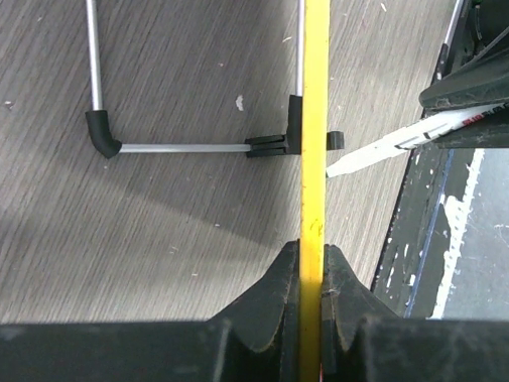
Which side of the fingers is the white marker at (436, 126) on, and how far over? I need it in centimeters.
Right by 5.3 cm
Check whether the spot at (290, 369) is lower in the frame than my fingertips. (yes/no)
Yes
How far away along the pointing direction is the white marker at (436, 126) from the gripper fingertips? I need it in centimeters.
Roughly 5.8 cm
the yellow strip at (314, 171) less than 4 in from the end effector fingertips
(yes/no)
Yes
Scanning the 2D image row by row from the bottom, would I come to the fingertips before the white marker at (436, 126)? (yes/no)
Yes
